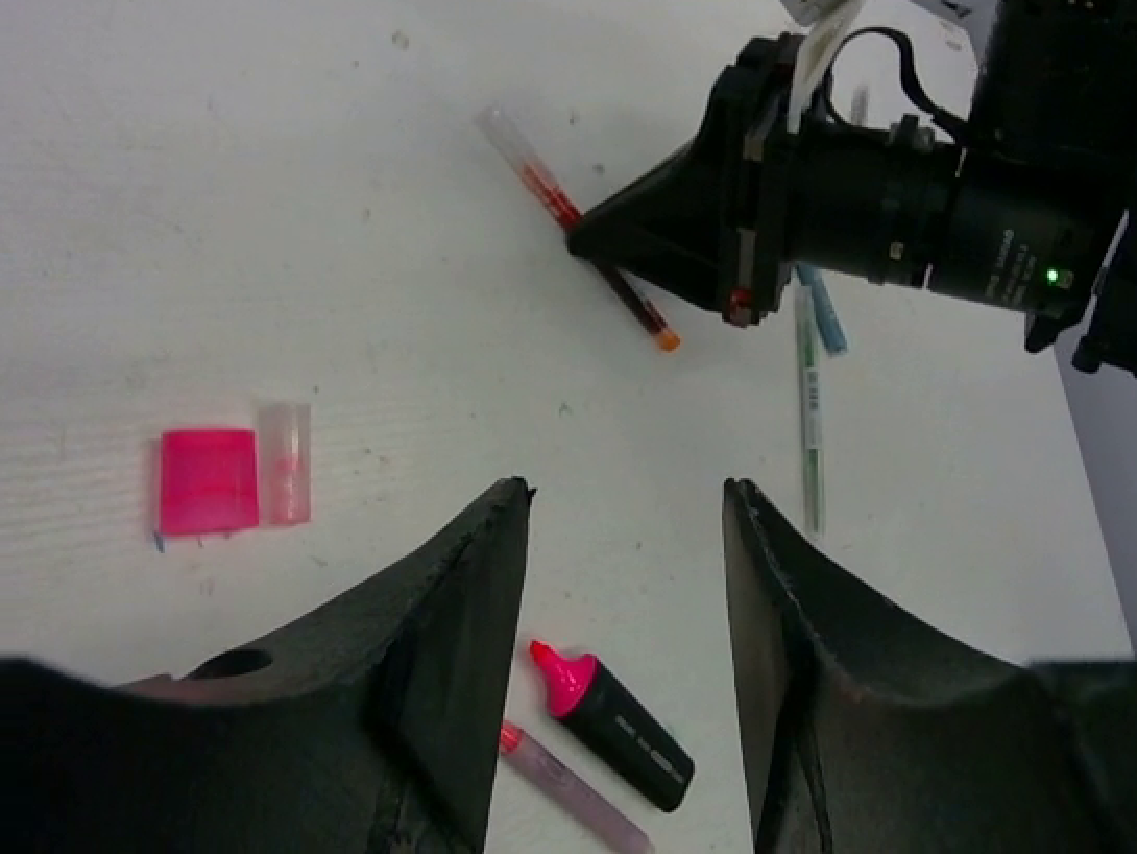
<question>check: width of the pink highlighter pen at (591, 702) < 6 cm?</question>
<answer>Yes.</answer>
